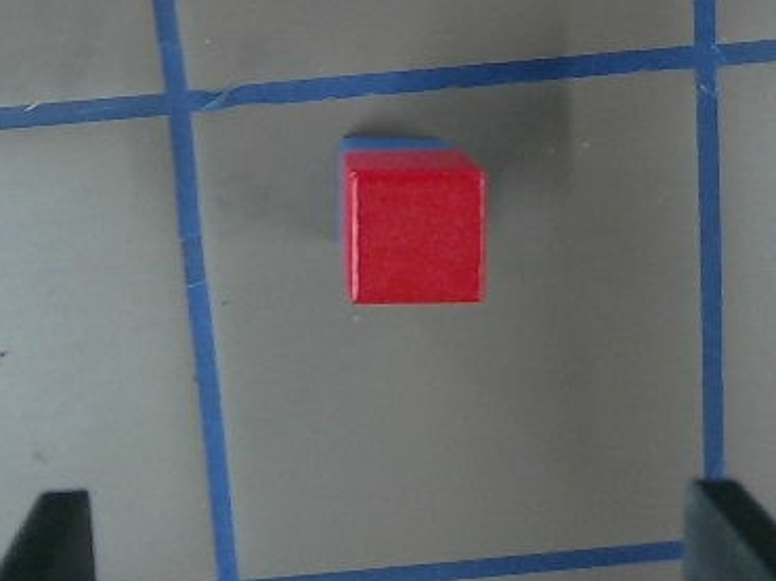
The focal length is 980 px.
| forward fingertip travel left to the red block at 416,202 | 19 centimeters |
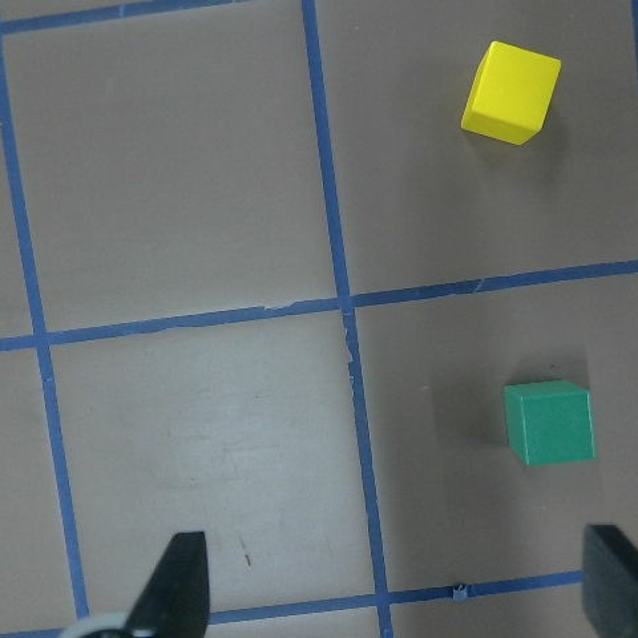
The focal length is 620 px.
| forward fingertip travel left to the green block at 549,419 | 27 centimeters |
